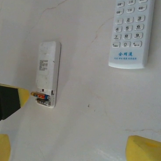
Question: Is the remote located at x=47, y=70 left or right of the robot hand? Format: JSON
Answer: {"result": "left"}

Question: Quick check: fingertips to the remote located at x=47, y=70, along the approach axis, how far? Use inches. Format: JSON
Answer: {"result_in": 9.2}

